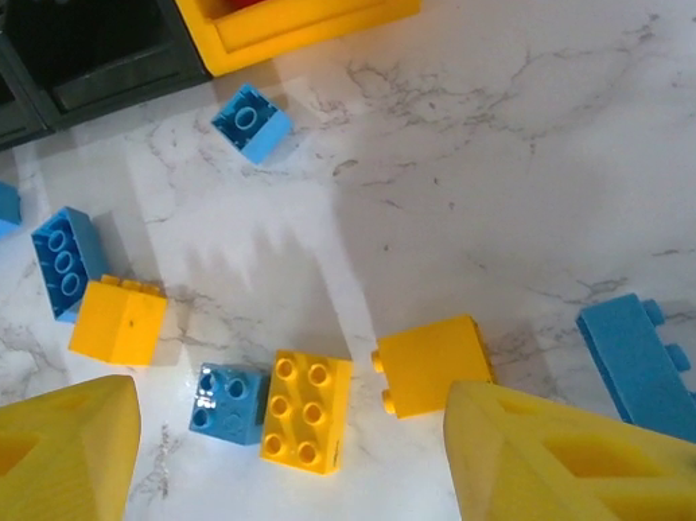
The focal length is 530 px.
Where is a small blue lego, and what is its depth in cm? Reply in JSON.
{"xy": [229, 400], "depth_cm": 24.6}
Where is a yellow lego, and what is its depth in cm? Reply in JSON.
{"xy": [310, 409], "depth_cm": 22.8}
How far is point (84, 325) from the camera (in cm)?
28.0
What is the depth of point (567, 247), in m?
0.225
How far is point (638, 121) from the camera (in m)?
0.228
